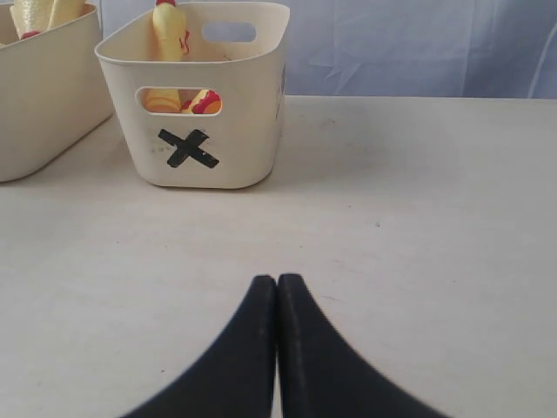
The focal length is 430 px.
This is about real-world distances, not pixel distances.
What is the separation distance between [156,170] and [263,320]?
38.9 centimetres

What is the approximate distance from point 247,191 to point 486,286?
0.801 feet

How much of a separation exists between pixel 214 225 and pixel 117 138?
0.242 m

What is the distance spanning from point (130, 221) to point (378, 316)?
253mm

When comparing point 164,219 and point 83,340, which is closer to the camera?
point 83,340

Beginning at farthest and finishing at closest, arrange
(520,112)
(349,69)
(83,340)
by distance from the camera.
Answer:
1. (349,69)
2. (520,112)
3. (83,340)

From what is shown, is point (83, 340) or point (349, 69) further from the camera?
point (349, 69)

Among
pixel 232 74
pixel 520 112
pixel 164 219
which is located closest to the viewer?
pixel 232 74

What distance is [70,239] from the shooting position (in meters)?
0.408

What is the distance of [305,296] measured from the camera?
0.101 m

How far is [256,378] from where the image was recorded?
69 mm

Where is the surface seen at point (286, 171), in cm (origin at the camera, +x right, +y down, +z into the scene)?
(1.1, -2.3, 49.4)

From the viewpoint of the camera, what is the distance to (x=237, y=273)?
1.196ft

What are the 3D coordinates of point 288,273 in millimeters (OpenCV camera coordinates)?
(10, 71, 370)

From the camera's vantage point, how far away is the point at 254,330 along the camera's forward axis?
8.6cm

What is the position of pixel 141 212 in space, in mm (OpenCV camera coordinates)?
(-138, 21, 439)

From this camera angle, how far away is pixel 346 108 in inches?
24.69

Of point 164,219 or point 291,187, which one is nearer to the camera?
point 164,219

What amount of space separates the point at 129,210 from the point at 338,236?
0.215 metres

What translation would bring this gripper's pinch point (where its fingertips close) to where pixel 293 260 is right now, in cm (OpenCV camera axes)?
(1.5, 2.9, 25.3)

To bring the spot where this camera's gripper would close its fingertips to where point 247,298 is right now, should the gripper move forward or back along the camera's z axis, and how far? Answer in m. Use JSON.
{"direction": "back", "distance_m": 0.019}

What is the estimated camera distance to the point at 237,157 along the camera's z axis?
435 millimetres

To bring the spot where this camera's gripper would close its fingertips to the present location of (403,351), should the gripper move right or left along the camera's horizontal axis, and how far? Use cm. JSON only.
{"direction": "right", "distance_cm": 8.8}

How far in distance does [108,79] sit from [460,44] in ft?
1.860

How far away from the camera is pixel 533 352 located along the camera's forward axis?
11.57 inches

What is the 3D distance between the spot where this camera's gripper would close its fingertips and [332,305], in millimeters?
223

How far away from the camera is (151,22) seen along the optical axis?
0.536m
